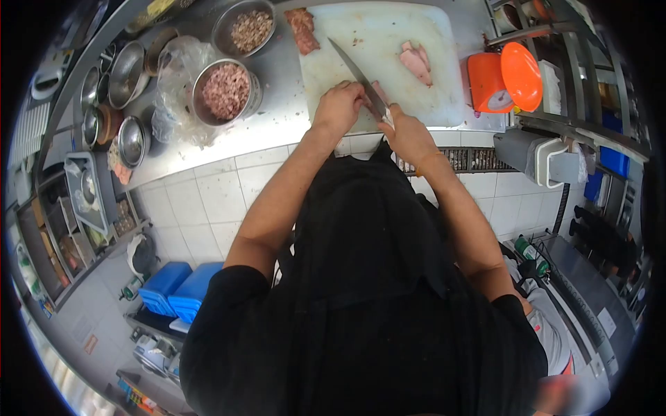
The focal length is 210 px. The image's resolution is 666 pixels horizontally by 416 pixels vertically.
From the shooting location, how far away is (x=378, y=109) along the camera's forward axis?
41.4 centimetres

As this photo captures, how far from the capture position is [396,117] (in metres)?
0.36

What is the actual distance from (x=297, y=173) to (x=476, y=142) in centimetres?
151.4

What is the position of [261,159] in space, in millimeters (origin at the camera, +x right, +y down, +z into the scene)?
(-481, -350, 1369)

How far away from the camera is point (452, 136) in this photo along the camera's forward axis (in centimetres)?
127.6

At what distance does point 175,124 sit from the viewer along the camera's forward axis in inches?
16.74

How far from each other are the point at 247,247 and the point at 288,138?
295 millimetres

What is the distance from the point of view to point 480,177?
1.39 m

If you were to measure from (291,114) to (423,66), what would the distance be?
1.120 feet

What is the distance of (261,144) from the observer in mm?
512

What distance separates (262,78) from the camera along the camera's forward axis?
1.428ft

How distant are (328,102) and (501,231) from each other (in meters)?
2.01

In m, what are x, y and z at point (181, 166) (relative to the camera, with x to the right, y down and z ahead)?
(-0.472, -0.139, 0.535)

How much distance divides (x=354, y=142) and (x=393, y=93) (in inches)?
35.87

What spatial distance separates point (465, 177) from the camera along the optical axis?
1.39 meters

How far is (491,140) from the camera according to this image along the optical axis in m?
1.22

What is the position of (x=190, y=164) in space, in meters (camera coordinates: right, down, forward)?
(-0.430, -0.141, 0.534)

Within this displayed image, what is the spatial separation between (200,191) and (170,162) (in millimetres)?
1068
